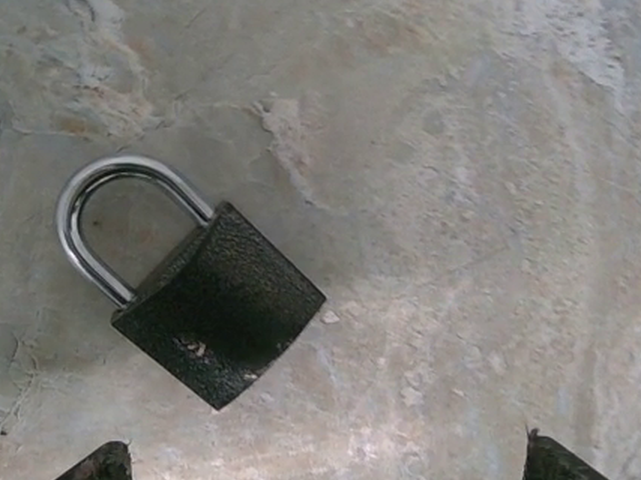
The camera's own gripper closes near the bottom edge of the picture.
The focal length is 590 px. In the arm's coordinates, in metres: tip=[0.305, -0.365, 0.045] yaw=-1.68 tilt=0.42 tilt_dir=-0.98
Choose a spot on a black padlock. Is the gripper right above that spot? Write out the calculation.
Black padlock: at (215, 305)
Going straight down, the gripper lands at: (270, 384)
Error right in the picture ~ -0.013 m
Error up in the picture ~ 0.023 m
Picture right, in the arm's axes = (cos(yaw), sin(yaw)) = (cos(-1.68), sin(-1.68)) = (-0.109, -0.994)
Picture up, in the arm's axes = (-sin(yaw), cos(yaw)) = (0.994, -0.109)
Move = error right * picture right + error up * picture up = -0.013 * (-0.109, -0.994) + 0.023 * (0.994, -0.109) = (0.024, 0.010) m
Goal = tip + move = (0.305, -0.365) + (0.024, 0.010) = (0.329, -0.355) m
Distance to move = sqrt(0.024**2 + 0.010**2) = 0.026 m
Lined up (within 0.02 m)? 0.026 >= 0.02, so no
